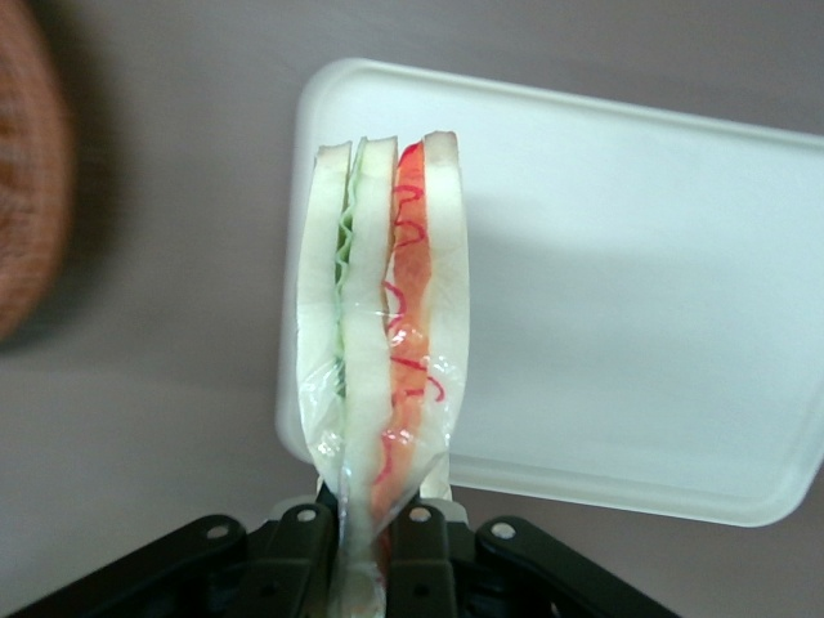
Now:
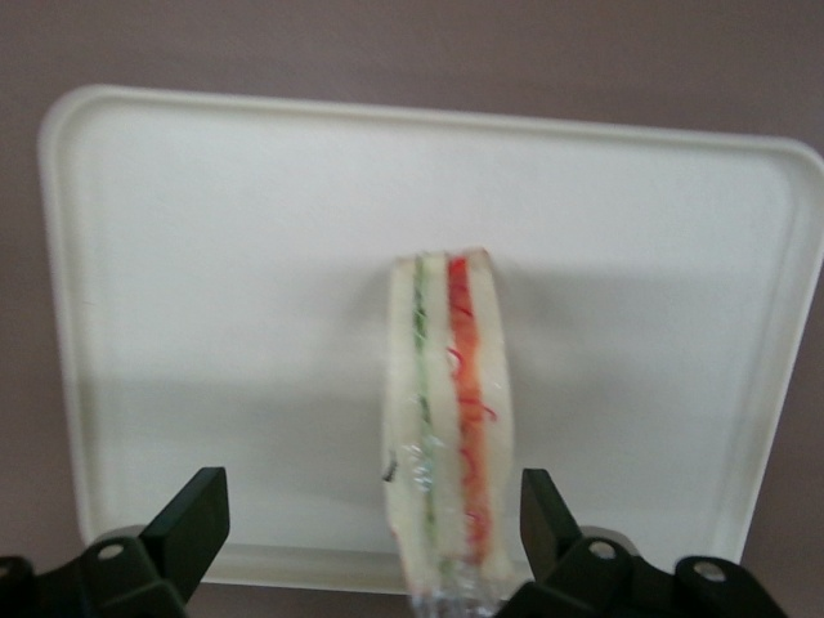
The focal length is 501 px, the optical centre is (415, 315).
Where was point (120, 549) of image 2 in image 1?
on the gripper
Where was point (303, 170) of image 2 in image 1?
[512, 144]
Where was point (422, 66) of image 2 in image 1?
[625, 68]
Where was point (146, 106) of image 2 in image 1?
[395, 78]
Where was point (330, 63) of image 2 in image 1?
[550, 58]
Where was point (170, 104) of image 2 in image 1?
[414, 79]
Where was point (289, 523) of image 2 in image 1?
hidden
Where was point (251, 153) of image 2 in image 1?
[473, 126]
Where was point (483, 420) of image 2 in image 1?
moved
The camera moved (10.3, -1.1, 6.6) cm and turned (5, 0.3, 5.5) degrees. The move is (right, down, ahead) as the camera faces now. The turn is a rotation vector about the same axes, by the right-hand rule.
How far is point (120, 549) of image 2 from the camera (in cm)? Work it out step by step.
Same point in image 1: it moves with the camera, so can't triangulate
Depth by eye ≈ 10.5 cm
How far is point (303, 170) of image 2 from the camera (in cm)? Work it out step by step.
Same point in image 1: (512, 144)
Lens distortion: small
With the camera's turn undone = (512, 144) rotated by (-5, -0.3, -5.5) degrees = (492, 184)
Shift in x = 492 - 303 = 189 px
Pixels from centre = 492 - 415 = 77 px
Depth = (focal length × move right - pixels from centre × move ahead) / shift = (501 × 10.3 - 77 × 6.6) / 189 = (5160.3 - 508.2) / 189 = 4652.1 / 189 = 24.6 cm
